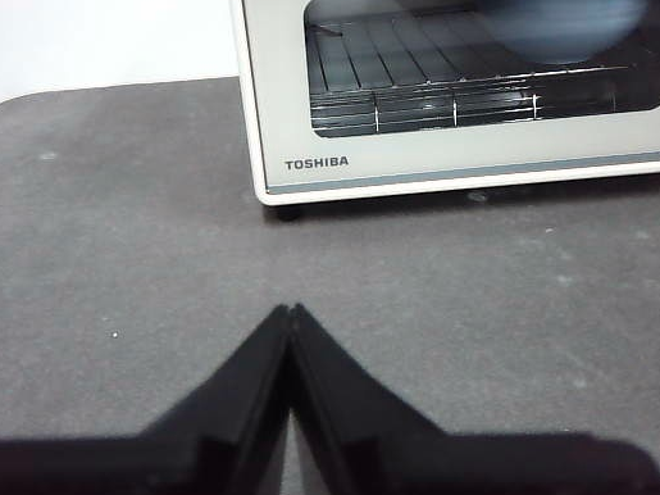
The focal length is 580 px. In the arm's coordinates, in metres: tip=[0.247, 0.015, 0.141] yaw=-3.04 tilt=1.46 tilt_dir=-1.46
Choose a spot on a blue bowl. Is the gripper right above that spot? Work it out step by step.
Blue bowl: at (549, 22)
Where the gripper would land: below the picture
Offset right in the picture ≈ 0.153 m
Offset up in the picture ≈ 0.255 m
Picture right, in the arm's axes = (cos(yaw), sin(yaw)) = (cos(-3.04), sin(-3.04)) = (-0.995, -0.101)
Picture up, in the arm's axes = (-sin(yaw), cos(yaw)) = (0.101, -0.995)
Move = offset right × picture right + offset up × picture up = 0.153 × (-0.995, -0.101) + 0.255 × (0.101, -0.995) = (-0.126, -0.269) m
Target = tip + move = (0.247, 0.015) + (-0.126, -0.269) = (0.121, -0.254) m
Distance to move = √((-0.126)² + (-0.269)²) = 0.297 m
Lined up (within 0.02 m)? 0.297 ≥ 0.02, so no
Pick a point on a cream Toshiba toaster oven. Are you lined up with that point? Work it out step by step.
Cream Toshiba toaster oven: at (377, 89)
Where the gripper would land: below the picture
Offset right in the picture ≈ 0.053 m
Offset up in the picture ≈ 0.256 m
Picture right, in the arm's axes = (cos(yaw), sin(yaw)) = (cos(-3.04), sin(-3.04)) = (-0.995, -0.101)
Picture up, in the arm's axes = (-sin(yaw), cos(yaw)) = (0.101, -0.995)
Move = offset right × picture right + offset up × picture up = 0.053 × (-0.995, -0.101) + 0.256 × (0.101, -0.995) = (-0.027, -0.260) m
Target = tip + move = (0.247, 0.015) + (-0.027, -0.260) = (0.220, -0.245) m
Distance to move = √((-0.027)² + (-0.260)²) = 0.261 m
Lined up (within 0.02 m)? 0.261 ≥ 0.02, so no
